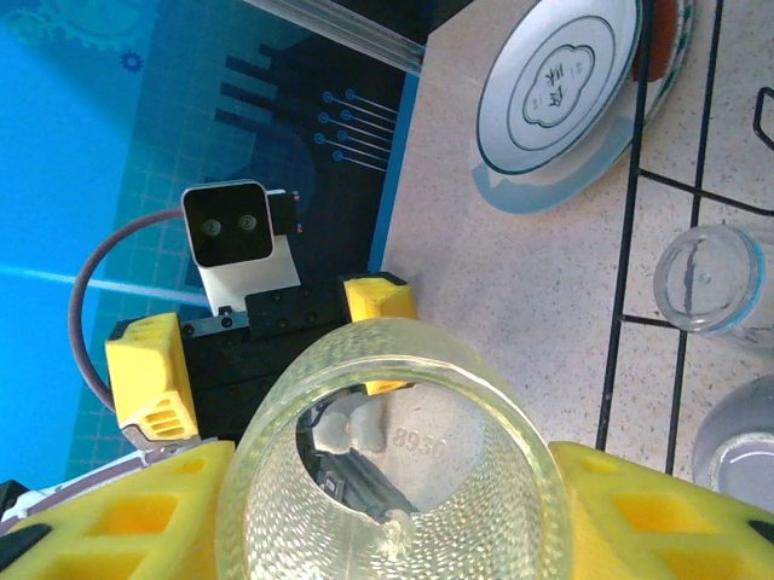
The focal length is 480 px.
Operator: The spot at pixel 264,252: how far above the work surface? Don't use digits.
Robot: two hundred ninety-two millimetres
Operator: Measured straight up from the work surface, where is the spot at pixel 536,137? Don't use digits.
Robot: twenty-five millimetres
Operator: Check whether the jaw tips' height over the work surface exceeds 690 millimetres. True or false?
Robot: false
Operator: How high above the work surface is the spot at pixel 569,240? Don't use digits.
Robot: zero millimetres
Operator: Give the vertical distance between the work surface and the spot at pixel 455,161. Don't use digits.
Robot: zero millimetres
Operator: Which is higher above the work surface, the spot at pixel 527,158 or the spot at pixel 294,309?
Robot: the spot at pixel 294,309
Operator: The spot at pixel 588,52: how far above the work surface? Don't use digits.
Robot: twenty-three millimetres
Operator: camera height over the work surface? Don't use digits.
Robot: three hundred forty-three millimetres
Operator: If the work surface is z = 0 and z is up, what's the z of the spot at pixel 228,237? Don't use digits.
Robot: three hundred twelve millimetres
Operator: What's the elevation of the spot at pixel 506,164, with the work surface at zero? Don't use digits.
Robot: thirty-nine millimetres
